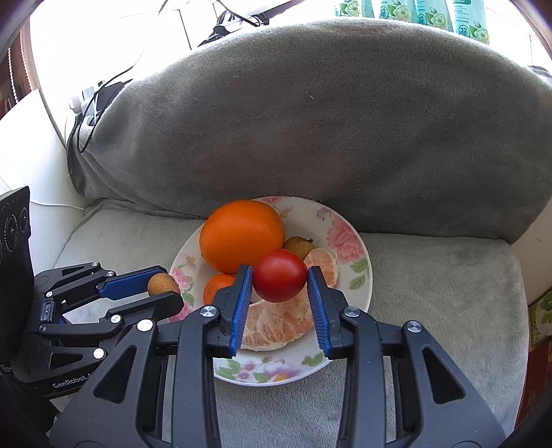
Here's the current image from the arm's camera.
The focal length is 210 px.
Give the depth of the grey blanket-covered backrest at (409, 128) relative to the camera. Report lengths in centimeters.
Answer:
~11.5 centimeters
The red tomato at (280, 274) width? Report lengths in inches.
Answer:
~1.3 inches
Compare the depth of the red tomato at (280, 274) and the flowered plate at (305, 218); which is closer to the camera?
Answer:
the red tomato
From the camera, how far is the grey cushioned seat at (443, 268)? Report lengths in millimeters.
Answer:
~153 millimeters
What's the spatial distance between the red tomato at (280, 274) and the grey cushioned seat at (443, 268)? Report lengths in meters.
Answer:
~0.163 meters
